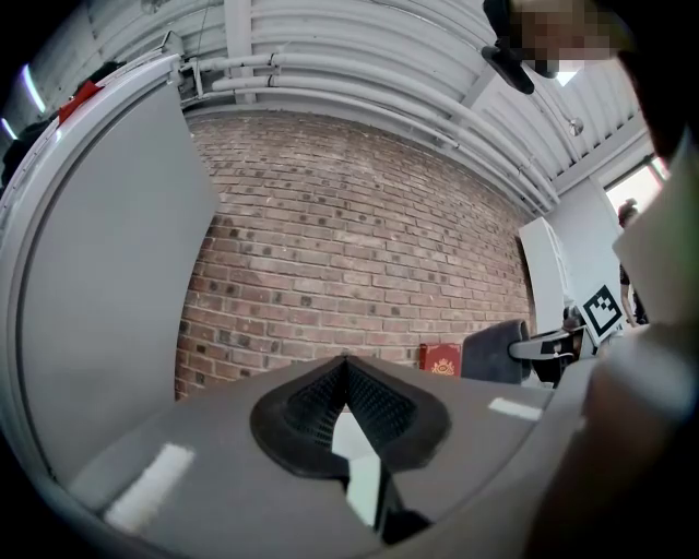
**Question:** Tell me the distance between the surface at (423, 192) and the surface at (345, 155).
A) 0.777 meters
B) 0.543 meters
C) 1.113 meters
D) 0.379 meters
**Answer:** B

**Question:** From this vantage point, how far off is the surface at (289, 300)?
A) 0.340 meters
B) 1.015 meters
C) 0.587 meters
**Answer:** C

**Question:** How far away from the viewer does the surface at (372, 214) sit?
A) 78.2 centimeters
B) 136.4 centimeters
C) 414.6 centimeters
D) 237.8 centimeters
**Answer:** A

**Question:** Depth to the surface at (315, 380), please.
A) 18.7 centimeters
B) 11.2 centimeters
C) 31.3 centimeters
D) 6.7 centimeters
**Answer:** D

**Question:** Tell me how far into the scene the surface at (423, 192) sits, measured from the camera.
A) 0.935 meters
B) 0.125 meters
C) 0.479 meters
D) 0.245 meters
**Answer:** A

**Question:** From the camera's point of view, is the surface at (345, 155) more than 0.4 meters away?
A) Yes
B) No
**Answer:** A

